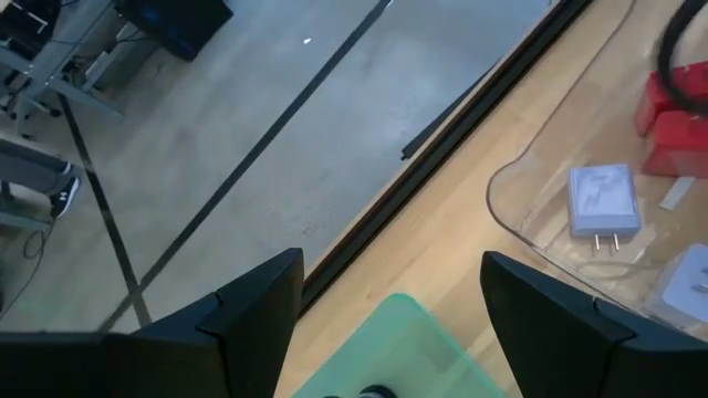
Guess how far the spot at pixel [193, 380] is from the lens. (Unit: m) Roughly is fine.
The depth is 0.05 meters.
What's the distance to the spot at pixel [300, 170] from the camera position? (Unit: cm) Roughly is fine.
Approximately 164 centimeters.
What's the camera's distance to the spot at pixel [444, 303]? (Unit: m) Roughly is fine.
Somewhere near 0.35 meters.
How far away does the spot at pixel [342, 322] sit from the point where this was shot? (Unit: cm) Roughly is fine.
It's about 39 centimeters away.
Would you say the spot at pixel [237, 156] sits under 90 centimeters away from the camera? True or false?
False
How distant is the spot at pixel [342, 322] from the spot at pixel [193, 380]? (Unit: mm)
Close to 351 millimeters.
